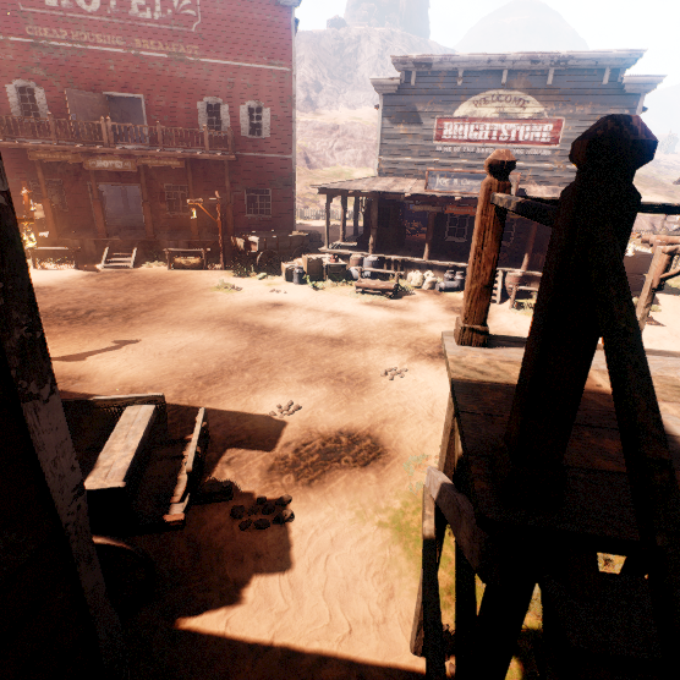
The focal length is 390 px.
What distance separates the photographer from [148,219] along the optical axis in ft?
60.3

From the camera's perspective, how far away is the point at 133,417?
4834mm

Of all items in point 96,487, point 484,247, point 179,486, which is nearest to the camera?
point 484,247

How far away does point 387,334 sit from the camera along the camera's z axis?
37.9ft

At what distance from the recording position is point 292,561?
4850 mm

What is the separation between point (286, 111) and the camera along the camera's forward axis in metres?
20.0

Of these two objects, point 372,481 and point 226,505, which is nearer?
point 226,505

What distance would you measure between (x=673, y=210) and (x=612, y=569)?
15.5 ft

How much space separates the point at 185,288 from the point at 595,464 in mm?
15348

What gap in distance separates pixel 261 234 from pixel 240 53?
9.02 metres

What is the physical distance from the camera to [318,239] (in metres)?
22.8

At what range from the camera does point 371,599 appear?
4436 millimetres

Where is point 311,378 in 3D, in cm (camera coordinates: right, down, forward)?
(-64, 86, 899)

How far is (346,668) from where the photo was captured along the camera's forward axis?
385 cm

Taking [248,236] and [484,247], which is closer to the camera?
[484,247]

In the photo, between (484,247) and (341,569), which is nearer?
(484,247)

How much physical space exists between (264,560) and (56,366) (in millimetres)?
7259

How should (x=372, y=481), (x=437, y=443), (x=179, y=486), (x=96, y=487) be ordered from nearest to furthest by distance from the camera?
(x=96, y=487) → (x=179, y=486) → (x=372, y=481) → (x=437, y=443)

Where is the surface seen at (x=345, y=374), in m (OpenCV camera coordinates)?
(0.14, 0.80, 9.20)

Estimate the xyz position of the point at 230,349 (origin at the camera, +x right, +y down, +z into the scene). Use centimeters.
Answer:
(-282, 22, 1026)

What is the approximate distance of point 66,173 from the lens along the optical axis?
19.4 metres

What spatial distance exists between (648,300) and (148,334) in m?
11.4

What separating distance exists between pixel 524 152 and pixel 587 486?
17.7 meters
